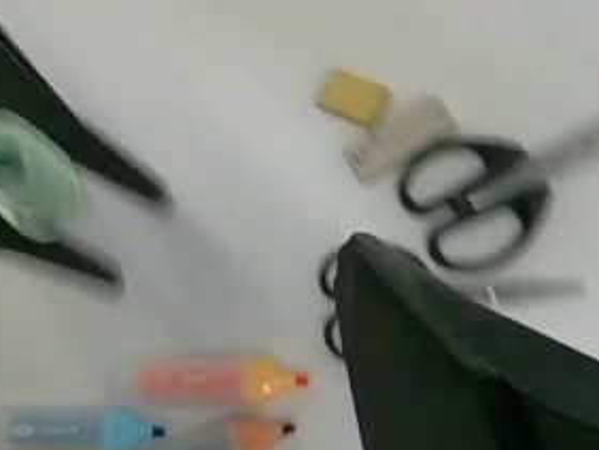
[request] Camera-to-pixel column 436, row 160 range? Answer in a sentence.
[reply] The distance between the lens and pixel column 436, row 160 is 42.0 cm.
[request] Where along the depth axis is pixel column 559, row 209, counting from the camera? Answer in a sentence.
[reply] Relative to the camera, pixel column 559, row 209 sits at a depth of 40.4 cm.
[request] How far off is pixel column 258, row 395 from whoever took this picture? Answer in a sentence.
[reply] The distance from the camera to pixel column 258, row 395 is 40.7 cm.
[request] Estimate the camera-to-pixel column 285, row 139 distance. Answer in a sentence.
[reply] In camera coordinates, pixel column 285, row 139 has a depth of 44.2 cm.
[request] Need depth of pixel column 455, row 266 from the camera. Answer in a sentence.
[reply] From where the picture was taken, pixel column 455, row 266 is about 40.6 cm away.
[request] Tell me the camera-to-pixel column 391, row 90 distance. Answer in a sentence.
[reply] Measured from the camera, pixel column 391, row 90 is 43.5 cm away.
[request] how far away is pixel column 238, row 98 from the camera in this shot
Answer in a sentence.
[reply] The distance between the lens and pixel column 238, row 98 is 45.4 cm.
